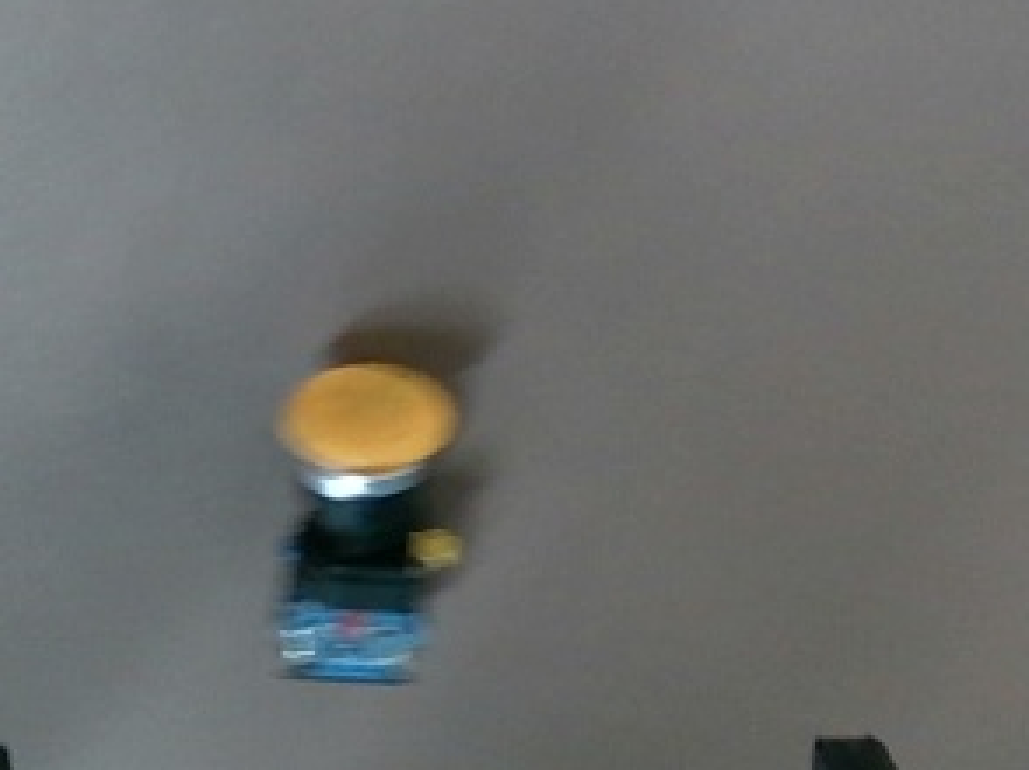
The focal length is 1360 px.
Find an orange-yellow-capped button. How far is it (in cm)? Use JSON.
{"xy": [362, 421], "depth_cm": 31.8}
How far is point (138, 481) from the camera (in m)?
0.35
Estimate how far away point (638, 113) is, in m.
0.31
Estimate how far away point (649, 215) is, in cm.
32.3
